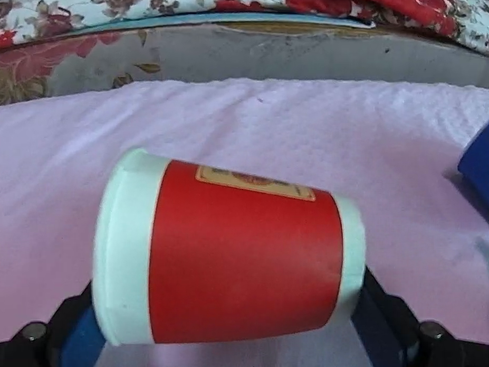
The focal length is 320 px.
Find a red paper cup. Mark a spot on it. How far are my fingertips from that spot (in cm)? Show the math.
Where the fingertips would meet: at (230, 263), depth ≈ 13.1 cm
Red paper cup: at (203, 253), depth ≈ 8.6 cm
Ahead = object depth - fingertip depth = 8.6 - 13.1 = -4.5 cm
Right of the fingertips ≈ -0.7 cm
Down from the fingertips ≈ -1.4 cm
Total distance = √(ahead² + right² + down²) = √((-4.5)² + (-0.7)² + (-1.4)²) = 4.8 cm
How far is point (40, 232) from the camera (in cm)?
14.9
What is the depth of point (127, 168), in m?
0.095
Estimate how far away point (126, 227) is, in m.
0.084
